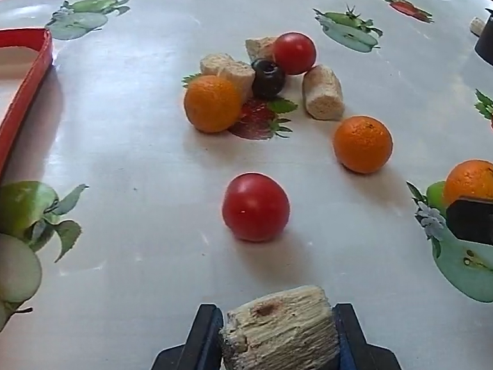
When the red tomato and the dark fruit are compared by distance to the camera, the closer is the red tomato.
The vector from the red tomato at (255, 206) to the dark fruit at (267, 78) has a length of 116 millimetres.
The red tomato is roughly 32 millimetres across.
